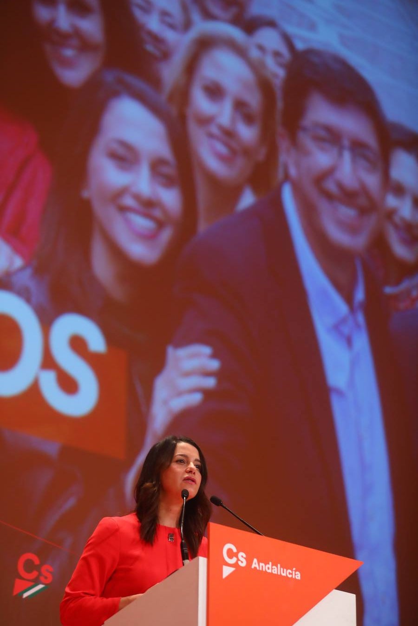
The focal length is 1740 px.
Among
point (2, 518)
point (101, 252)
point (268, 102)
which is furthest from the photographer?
point (268, 102)

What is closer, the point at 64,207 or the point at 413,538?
the point at 64,207

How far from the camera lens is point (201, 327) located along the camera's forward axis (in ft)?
27.6

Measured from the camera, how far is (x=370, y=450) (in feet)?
30.5

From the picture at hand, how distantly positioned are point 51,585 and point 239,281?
261cm

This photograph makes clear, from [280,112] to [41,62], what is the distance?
2.10 m

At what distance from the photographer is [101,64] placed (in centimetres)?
837

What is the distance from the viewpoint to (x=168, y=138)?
343 inches

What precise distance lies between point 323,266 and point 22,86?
2.37m

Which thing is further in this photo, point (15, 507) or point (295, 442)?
point (295, 442)

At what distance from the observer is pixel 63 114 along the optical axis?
26.4 ft

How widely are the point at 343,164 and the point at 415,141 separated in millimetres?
1167

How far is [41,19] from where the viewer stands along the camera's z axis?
320 inches

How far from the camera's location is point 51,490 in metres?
7.01

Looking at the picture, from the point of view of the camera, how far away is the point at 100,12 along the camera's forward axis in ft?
28.0

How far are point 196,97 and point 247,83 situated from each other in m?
0.61

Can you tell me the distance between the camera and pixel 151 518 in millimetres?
5320

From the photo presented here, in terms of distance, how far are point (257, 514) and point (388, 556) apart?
1091 millimetres

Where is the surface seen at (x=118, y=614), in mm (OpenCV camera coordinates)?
(-228, 756, 4355)

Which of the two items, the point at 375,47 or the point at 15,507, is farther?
the point at 375,47

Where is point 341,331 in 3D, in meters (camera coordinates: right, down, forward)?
(0.73, 0.10, 9.52)

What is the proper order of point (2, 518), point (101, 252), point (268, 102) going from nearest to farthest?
point (2, 518) < point (101, 252) < point (268, 102)

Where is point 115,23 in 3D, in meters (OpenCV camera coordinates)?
(-0.46, -1.44, 8.62)
